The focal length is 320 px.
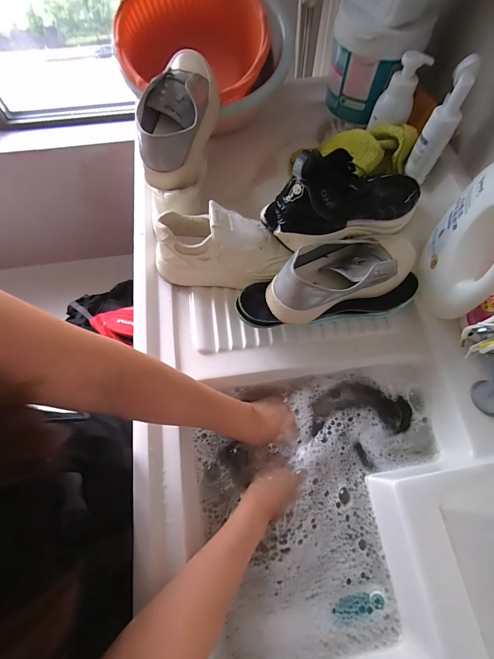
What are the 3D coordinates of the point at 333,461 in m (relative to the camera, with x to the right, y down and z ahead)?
(0.130, 0.198, 0.485)

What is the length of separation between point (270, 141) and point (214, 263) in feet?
1.264

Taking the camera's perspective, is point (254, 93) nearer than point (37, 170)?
Yes

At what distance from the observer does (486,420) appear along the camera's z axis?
469 mm

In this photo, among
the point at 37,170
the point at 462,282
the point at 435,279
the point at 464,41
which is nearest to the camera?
the point at 462,282

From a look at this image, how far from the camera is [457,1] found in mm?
536

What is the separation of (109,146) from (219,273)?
3.180 ft

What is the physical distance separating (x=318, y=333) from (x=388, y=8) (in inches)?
21.52

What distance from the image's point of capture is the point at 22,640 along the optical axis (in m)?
0.165

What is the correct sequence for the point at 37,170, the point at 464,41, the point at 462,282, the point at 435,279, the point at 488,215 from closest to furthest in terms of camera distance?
1. the point at 488,215
2. the point at 462,282
3. the point at 435,279
4. the point at 464,41
5. the point at 37,170

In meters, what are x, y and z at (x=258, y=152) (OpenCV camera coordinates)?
(0.025, -0.387, 0.705)

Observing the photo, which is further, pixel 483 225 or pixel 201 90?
pixel 201 90

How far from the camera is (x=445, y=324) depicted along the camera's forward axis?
0.510m

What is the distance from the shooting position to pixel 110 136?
122.4 centimetres

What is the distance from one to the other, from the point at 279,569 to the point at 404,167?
0.715 meters

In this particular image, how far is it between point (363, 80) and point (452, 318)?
48.0 cm

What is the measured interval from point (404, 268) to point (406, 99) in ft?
1.099

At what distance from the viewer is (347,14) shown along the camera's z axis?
23.63 inches

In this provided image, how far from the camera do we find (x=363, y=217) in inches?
20.59

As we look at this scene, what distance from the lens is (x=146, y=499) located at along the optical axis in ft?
1.359

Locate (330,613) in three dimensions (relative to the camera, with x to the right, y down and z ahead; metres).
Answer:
(0.107, 0.361, 0.411)

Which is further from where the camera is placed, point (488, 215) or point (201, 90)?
point (201, 90)

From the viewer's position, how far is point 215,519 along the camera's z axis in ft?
1.500
